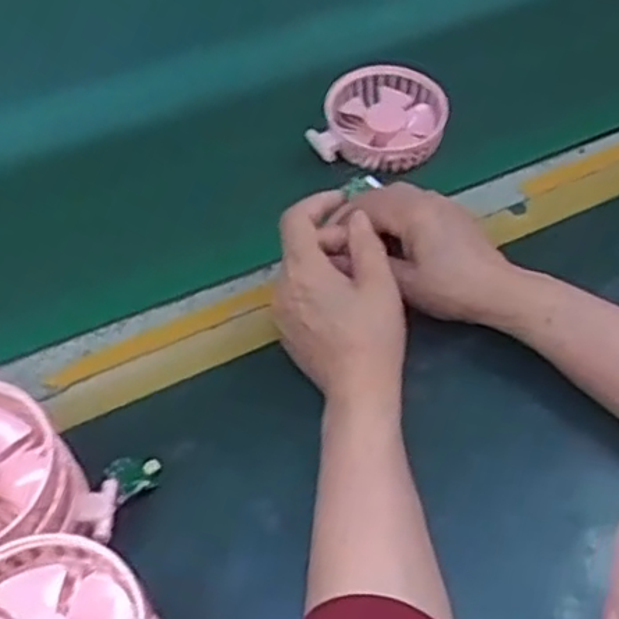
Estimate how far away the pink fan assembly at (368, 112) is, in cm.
64.8
